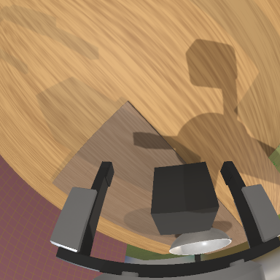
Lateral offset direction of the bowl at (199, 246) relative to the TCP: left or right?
right
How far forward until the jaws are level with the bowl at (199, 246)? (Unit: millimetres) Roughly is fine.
18
